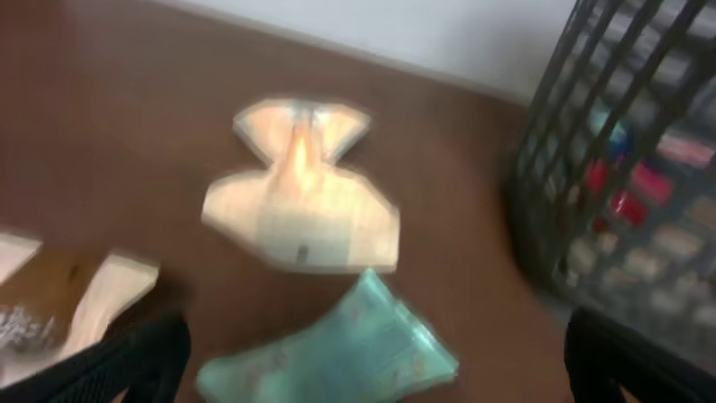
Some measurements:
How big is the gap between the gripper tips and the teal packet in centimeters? About 12.0cm.
